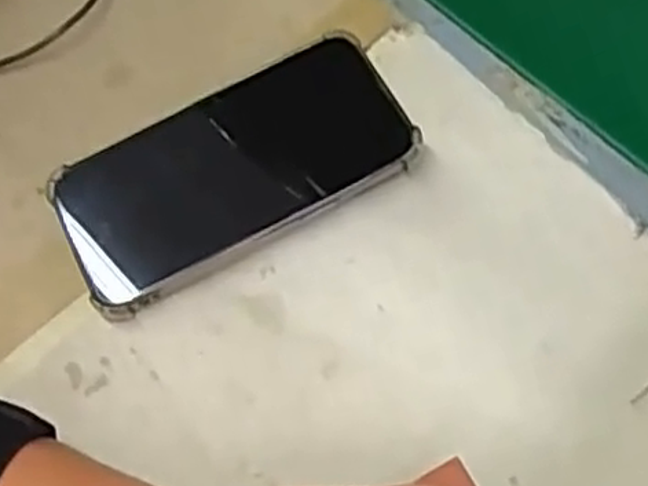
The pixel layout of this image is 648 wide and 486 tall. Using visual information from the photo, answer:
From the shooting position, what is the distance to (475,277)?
0.421 metres

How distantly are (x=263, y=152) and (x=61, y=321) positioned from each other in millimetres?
122

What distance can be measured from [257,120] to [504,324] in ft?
0.494

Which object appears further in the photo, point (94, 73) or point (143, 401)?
point (94, 73)

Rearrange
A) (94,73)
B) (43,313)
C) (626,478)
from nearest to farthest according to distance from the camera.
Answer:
(626,478) → (43,313) → (94,73)

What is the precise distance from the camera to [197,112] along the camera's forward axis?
0.455 metres

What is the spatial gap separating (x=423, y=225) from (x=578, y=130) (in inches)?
3.62

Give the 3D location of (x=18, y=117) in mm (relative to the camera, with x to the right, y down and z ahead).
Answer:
(-154, -63, 472)

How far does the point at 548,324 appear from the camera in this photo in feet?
1.344

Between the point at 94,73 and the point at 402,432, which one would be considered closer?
the point at 402,432

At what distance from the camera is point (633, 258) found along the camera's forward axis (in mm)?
413

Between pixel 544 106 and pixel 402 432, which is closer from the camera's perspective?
pixel 402 432

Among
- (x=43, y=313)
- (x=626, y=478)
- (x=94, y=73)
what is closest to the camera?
(x=626, y=478)

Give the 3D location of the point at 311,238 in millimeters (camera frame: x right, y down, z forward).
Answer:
(-6, -2, 430)

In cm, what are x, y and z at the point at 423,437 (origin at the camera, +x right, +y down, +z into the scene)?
(4.1, 8.0, 39.5)

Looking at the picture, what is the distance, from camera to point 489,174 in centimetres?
43.1

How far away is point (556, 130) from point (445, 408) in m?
0.141

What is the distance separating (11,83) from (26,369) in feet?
0.513

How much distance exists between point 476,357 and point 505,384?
0.017 meters

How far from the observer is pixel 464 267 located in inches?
16.64

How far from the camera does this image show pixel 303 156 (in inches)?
17.95

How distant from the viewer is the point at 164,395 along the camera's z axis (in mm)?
406

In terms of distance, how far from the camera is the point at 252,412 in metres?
0.404
